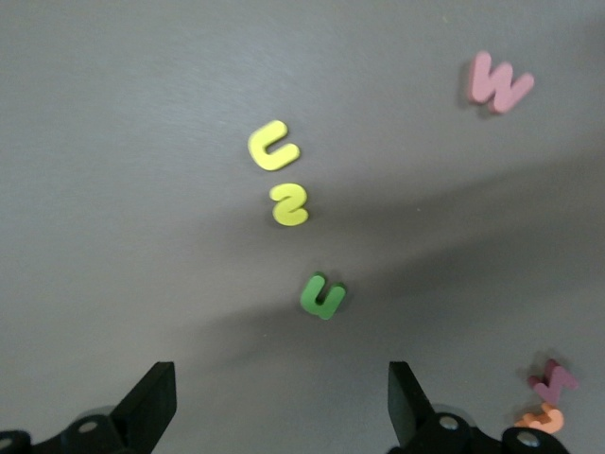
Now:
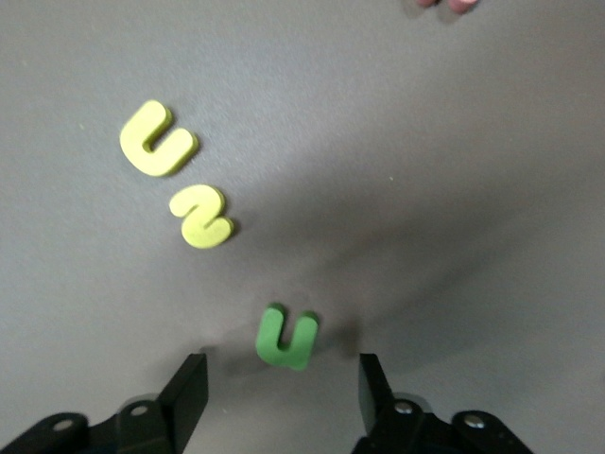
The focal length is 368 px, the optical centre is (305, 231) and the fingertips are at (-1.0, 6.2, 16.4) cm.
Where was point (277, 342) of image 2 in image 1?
[316, 298]
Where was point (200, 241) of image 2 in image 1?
[284, 220]
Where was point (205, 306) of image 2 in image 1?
[273, 263]
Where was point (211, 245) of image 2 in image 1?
[290, 224]
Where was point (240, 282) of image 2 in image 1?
[301, 252]
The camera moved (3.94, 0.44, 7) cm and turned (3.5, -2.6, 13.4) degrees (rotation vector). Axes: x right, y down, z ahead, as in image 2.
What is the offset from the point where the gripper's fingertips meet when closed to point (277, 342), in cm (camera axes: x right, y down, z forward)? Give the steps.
Match in image 1: (316, 298)
Lens distortion: small
Without the rotation = (316, 298) rotated by (-3.5, 2.6, -13.4) degrees = (351, 315)
Parallax in x = 351 - 277 = 74 px
Pixels from centre = 351 - 305 = 46 px
Depth = (focal length × move right - pixels from centre × move ahead) / parallax = (368 × 3.94 - 46 × 7) / 74 = (1449.92 - 322) / 74 = 1127.92 / 74 = 15.2 cm
Right of the camera = (x - centre x) × depth / focal length = (277 - 305) × 15.2 / 368 = -1.2 cm
Down from the camera = (y - centre y) × depth / focal length = (342 - 231) × 15.2 / 368 = 4.6 cm
From the fingertips = (right, down, depth) - fingertips = (-1.2, 4.6, 15.2) - (-1.0, 6.2, 16.4) = (-0.2, -1.6, -1.2) cm
If I closed now, would that point be between the fingertips? maybe
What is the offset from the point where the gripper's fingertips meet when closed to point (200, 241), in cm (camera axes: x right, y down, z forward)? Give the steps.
Match in image 1: (284, 220)
Lens distortion: small
Without the rotation = (284, 220) rotated by (-3.5, 2.6, -13.4) degrees = (301, 246)
Parallax in x = 301 - 200 = 101 px
Pixels from centre = 301 - 305 = -4 px
Depth = (focal length × move right - pixels from centre × move ahead) / parallax = (368 × 3.94 - (-4) × 7) / 101 = (1449.92 - (-28)) / 101 = 1477.92 / 101 = 14.6 cm
Right of the camera = (x - centre x) × depth / focal length = (200 - 305) × 14.6 / 368 = -4.2 cm
Down from the camera = (y - centre y) × depth / focal length = (241 - 231) × 14.6 / 368 = 0.4 cm
From the fingertips = (right, down, depth) - fingertips = (-4.2, 0.4, 14.6) - (-1.0, 6.2, 16.4) = (-3.2, -5.8, -1.8) cm
If I closed now, would that point be between the fingertips? no
